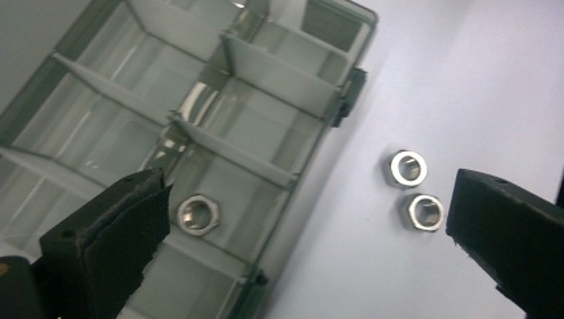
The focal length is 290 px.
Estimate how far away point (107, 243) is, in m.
0.059
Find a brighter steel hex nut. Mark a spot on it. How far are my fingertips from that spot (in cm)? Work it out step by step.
Where the fingertips would meet: pixel (308, 176), depth ≈ 11.2 cm
Brighter steel hex nut: pixel (426, 209), depth ≈ 16.5 cm
Forward = object depth - fingertip depth = 16.5 - 11.2 = 5.3 cm
Right of the fingertips ≈ 7.3 cm
Down from the fingertips ≈ 2.2 cm
Straight-line distance = sqrt(forward^2 + right^2 + down^2) = sqrt(5.3^2 + 7.3^2 + 2.2^2) = 9.3 cm
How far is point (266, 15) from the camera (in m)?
0.180
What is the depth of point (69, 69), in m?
0.140
